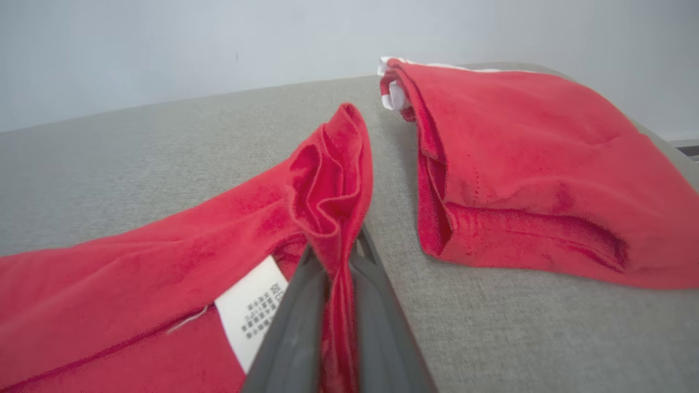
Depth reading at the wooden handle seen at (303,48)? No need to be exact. can't see any wooden handle
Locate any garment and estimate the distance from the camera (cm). (136,257), 12 cm
